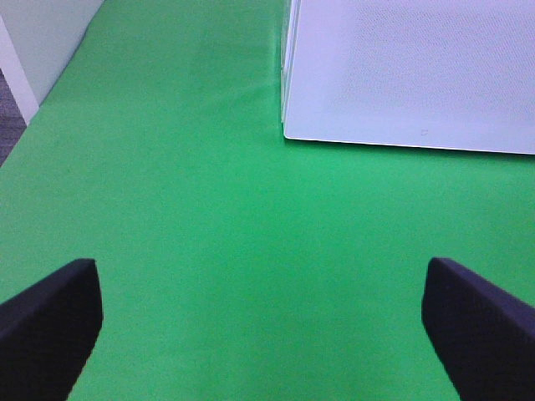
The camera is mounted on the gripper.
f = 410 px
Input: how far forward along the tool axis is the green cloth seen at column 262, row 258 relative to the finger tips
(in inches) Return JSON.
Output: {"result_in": 9.6}
